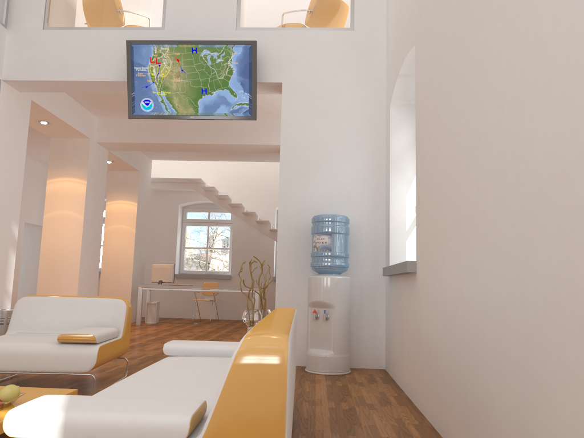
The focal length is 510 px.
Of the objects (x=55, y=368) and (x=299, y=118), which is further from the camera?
(x=299, y=118)

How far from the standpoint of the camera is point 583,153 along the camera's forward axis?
4.44 ft

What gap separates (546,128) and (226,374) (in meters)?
1.22

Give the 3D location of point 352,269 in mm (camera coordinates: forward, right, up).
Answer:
(5199, 624, -519)

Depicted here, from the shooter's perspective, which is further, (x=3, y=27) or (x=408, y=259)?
(x=3, y=27)

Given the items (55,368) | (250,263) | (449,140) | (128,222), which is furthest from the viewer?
(128,222)

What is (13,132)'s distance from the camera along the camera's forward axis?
591cm

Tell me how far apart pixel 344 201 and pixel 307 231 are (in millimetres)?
506

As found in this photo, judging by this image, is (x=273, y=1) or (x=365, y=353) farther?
(x=273, y=1)

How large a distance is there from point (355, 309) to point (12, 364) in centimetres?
306

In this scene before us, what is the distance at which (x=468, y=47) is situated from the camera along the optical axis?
2429 mm

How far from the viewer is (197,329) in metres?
8.88

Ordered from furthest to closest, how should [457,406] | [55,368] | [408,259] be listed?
[408,259], [55,368], [457,406]

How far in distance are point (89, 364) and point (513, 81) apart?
3111mm

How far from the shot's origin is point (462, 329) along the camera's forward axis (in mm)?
2433

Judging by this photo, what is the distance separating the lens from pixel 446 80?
112 inches

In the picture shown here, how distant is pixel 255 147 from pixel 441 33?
17.6 feet

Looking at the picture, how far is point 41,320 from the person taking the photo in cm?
407

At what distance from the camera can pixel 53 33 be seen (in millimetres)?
5707

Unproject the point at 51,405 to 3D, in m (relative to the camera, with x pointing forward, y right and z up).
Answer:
(1.51, -0.72, -0.56)

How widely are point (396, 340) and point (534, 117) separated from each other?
3076 mm

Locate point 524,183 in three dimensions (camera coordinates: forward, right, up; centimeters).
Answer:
(174, 80, 12)

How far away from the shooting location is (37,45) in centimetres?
570
